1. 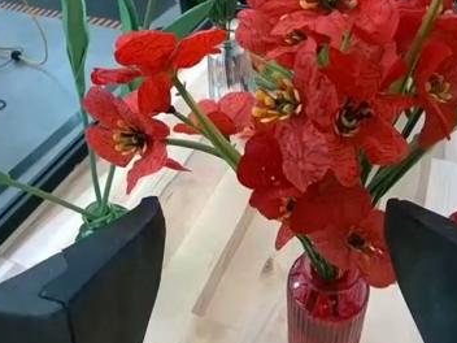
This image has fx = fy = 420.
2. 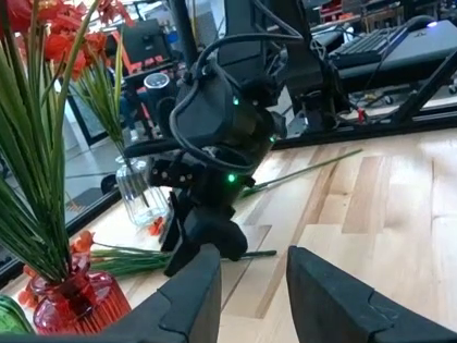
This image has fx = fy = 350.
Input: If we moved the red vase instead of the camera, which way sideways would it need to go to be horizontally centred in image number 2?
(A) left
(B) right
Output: (B)
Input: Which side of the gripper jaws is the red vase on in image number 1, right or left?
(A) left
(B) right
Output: (B)
